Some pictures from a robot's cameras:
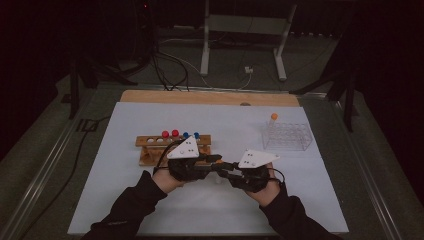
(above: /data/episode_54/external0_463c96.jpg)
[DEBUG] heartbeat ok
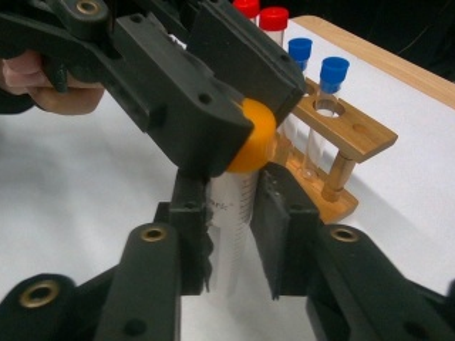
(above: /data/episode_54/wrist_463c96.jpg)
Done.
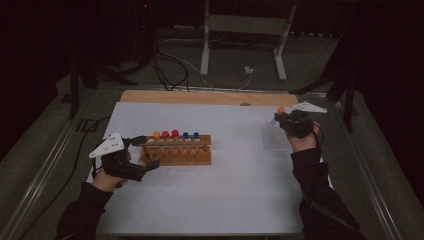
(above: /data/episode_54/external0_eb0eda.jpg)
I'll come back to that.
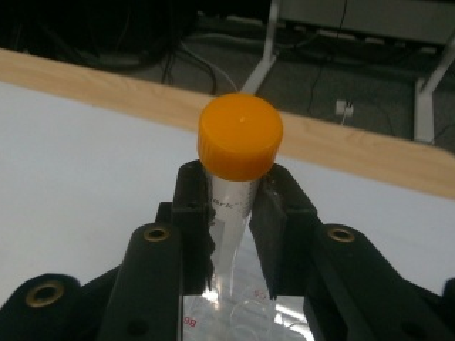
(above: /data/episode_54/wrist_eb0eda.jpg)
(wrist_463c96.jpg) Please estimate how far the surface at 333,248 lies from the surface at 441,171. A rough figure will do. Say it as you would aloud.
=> thirty-one centimetres
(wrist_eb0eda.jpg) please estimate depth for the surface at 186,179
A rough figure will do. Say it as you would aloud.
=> nine centimetres
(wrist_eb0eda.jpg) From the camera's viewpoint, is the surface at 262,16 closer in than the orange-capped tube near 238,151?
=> no
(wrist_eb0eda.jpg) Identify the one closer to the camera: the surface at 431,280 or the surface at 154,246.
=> the surface at 154,246
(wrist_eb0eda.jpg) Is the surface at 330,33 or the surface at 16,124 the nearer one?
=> the surface at 16,124
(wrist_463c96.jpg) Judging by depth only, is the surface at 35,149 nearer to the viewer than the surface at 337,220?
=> no
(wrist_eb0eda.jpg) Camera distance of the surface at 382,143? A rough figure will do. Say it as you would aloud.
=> thirty-six centimetres
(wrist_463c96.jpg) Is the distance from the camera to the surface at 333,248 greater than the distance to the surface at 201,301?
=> no
